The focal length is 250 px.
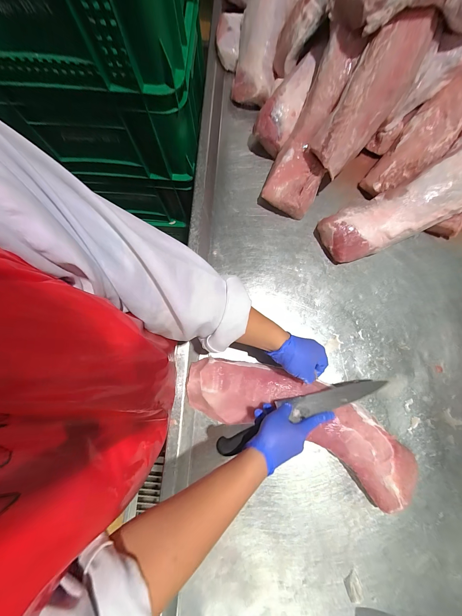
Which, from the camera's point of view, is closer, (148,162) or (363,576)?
(363,576)

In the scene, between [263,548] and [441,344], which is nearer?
[263,548]

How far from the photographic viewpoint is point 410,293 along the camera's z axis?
59.7 centimetres

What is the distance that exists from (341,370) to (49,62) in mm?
847

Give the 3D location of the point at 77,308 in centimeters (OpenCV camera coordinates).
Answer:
(-11.9, 0.0, 19.5)

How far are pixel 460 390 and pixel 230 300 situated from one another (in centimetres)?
57.4

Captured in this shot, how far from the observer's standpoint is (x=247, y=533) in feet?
1.625

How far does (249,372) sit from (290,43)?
77.7cm

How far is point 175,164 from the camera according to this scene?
71.4 centimetres

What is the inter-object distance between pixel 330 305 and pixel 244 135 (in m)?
0.516

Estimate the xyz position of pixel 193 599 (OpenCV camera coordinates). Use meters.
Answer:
(-0.071, 0.551, 0.474)

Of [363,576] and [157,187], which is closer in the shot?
[363,576]

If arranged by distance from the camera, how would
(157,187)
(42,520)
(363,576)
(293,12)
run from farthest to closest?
(157,187), (293,12), (363,576), (42,520)

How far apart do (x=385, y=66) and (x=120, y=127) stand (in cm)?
56.7

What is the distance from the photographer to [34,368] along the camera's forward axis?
182mm

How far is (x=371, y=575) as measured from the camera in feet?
1.586

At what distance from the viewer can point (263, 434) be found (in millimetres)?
395

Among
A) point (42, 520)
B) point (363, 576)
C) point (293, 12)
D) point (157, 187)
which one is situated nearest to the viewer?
point (42, 520)

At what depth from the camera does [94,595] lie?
0.237 meters

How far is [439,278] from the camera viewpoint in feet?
1.983

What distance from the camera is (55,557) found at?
0.185 m

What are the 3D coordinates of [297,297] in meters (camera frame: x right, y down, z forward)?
(0.160, -0.026, 0.601)

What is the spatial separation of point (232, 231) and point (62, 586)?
2.050 feet
